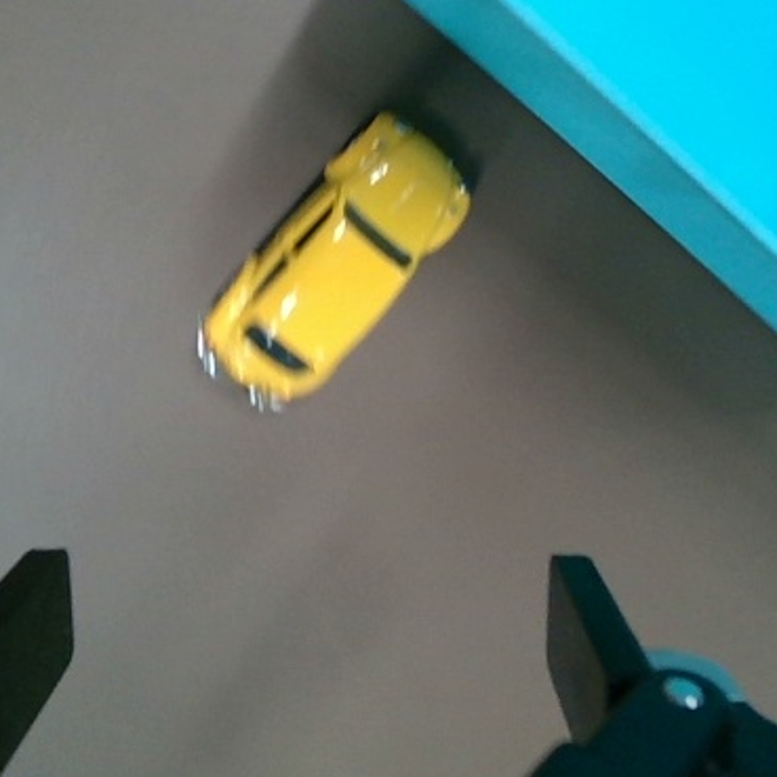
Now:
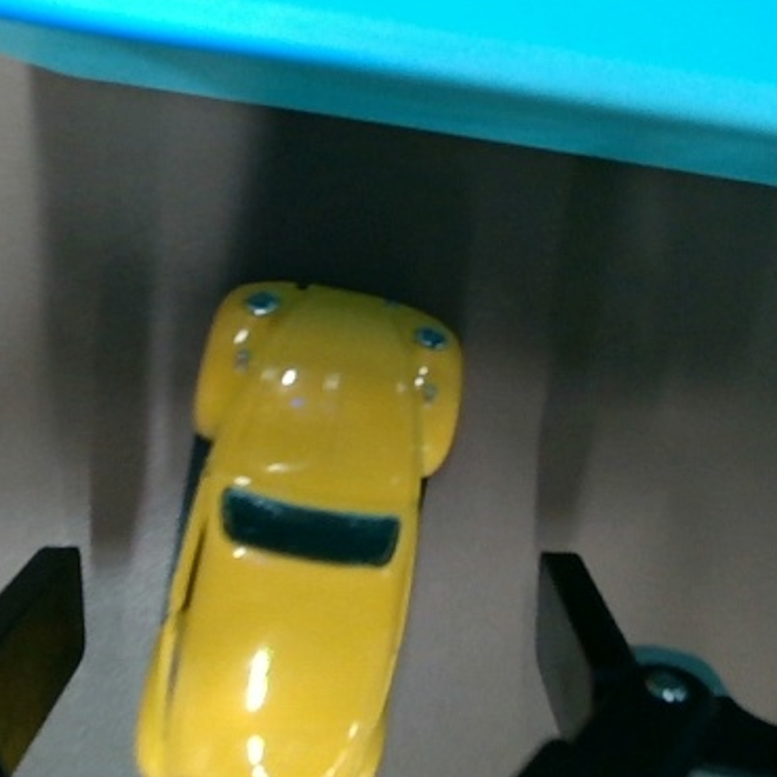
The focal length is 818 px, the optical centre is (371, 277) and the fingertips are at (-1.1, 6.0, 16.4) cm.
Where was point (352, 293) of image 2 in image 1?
[437, 147]
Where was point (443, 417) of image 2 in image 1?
[450, 225]
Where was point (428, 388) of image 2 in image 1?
[453, 208]
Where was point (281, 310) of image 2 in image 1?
[407, 135]
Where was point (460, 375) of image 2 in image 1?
[467, 212]
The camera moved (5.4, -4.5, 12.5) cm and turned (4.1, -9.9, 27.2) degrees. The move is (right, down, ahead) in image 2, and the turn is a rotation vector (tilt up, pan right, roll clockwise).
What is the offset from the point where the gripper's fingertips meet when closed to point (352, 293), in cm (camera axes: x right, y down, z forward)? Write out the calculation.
In image 1: (437, 147)
Lens distortion: small
Without the rotation = (437, 147) rotated by (-4.1, 9.9, -27.2) degrees = (521, 153)
Disparity in x = 521 - 352 = 169 px
Pixels from centre = 521 - 371 = 150 px
Depth = (focal length · move right - pixels from centre · move ahead) / disparity = (818 · 5.4 - 150 · 12.5) / 169 = (4417.2 - 1875) / 169 = 2542.2 / 169 = 15.0 cm
Right of the camera = (x - centre x) · depth / focal length = (352 - 371) · 15.0 / 818 = -0.3 cm
Down from the camera = (y - centre y) · depth / focal length = (293 - 277) · 15.0 / 818 = 0.3 cm
From the fingertips = (right, down, depth) - fingertips = (-0.3, 0.3, 15.0) - (-1.1, 6.0, 16.4) = (0.8, -5.7, -1.4) cm
Is that point where the fingertips would close? no
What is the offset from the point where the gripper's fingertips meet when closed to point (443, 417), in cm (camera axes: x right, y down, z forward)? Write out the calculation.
In image 1: (450, 225)
Lens distortion: small
Without the rotation = (450, 225) rotated by (-4.1, 9.9, -27.2) degrees = (571, 216)
Disparity in y = 216 - 417 = -201 px
Pixels from centre = 216 - 277 = -61 px
Depth = (focal length · move down - pixels from centre · move ahead) / disparity = (818 · (-4.5) - (-61) · 12.5) / (-201) = (-3681 - (-762.5)) / (-201) = -2918.5 / (-201) = 14.5 cm
Right of the camera = (x - centre x) · depth / focal length = (443 - 371) · 14.5 / 818 = 1.3 cm
Down from the camera = (y - centre y) · depth / focal length = (417 - 277) · 14.5 / 818 = 2.5 cm
From the fingertips = (right, down, depth) - fingertips = (1.3, 2.5, 14.5) - (-1.1, 6.0, 16.4) = (2.4, -3.5, -1.9) cm
Is that point where the fingertips would close? no
